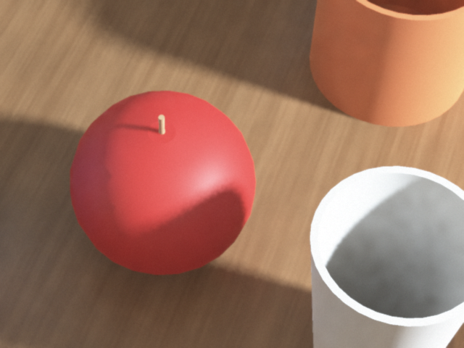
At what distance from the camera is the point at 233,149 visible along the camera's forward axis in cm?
50.5

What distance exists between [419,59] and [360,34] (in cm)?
3.0

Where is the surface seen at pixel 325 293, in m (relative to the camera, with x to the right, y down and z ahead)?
(0.035, 0.044, 0.437)

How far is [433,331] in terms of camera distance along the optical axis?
1.411ft

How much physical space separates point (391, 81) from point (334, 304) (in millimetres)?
166

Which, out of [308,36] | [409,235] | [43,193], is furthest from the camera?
[308,36]

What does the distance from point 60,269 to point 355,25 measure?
0.177m

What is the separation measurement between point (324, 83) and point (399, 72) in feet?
0.164

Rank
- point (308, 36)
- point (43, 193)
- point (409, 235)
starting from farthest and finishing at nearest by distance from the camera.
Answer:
point (308, 36) → point (43, 193) → point (409, 235)

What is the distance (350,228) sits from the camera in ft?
1.569

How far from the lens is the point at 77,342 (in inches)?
20.54

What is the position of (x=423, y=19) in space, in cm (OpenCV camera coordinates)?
(8.6, -7.0, 53.1)

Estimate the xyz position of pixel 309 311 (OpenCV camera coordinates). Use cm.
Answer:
(3.5, 6.2, 53.5)

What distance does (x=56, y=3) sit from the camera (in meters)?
0.635

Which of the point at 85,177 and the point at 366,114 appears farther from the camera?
the point at 366,114

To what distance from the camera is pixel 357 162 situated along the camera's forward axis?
0.582 m

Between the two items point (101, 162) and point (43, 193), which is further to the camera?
point (43, 193)

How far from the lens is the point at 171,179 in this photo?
19.15 inches

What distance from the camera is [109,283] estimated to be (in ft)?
1.769

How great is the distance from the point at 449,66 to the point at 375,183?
127 mm

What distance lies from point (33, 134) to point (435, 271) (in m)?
0.215

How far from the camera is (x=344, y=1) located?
544 mm
